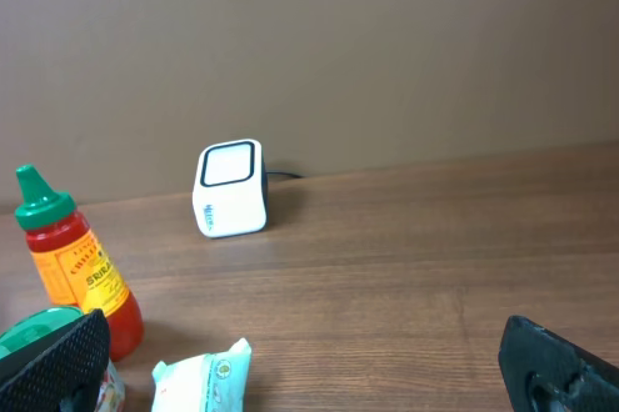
gripper tip distance to the green cap seen at (49, 205) (millimetres) = 285
approach-axis distance from the fingertips to the green lid seen at (38, 325) (millimetres) = 146
the green lid seen at (38, 325) side relative to gripper (left/right) = left
